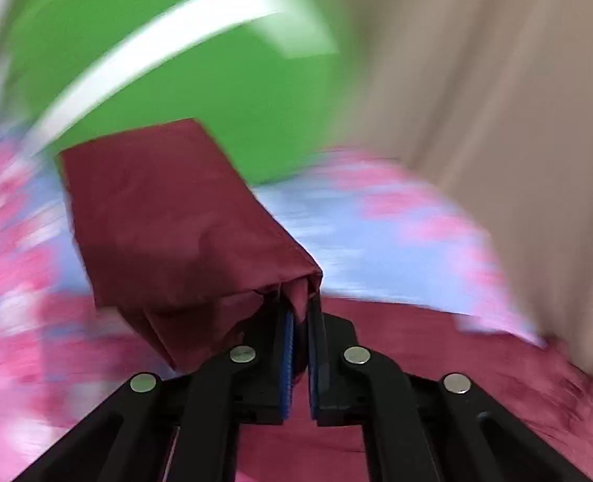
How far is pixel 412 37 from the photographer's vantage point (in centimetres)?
27.1

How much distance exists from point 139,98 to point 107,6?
0.275 feet

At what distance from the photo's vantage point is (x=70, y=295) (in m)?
0.182

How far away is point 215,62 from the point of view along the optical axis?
0.223 meters

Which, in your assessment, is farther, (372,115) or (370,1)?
(372,115)

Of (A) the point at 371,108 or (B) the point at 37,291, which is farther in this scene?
(A) the point at 371,108

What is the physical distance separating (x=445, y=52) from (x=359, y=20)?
0.099 metres

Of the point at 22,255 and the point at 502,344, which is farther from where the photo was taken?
the point at 502,344

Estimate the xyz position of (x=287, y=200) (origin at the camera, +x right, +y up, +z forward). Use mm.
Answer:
(-8, 37, 296)

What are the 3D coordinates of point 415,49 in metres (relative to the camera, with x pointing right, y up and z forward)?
(0.123, 0.195, 0.276)

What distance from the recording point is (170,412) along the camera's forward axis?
2.58 inches

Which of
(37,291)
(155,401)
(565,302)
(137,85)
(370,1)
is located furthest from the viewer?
(565,302)

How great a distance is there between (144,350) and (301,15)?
1.015 ft

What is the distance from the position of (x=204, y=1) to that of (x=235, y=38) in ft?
0.140

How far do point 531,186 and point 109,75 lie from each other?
420mm

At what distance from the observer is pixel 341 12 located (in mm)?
288

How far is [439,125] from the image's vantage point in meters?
0.309

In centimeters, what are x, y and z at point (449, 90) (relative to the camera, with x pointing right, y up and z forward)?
(15.9, 15.2, 28.3)

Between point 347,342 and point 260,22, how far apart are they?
0.851ft

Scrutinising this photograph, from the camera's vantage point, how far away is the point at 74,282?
18.9 cm

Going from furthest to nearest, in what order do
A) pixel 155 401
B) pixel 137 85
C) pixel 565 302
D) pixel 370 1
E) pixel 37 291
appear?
pixel 565 302, pixel 370 1, pixel 137 85, pixel 37 291, pixel 155 401

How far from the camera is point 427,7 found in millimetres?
243

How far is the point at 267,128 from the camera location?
0.268 metres
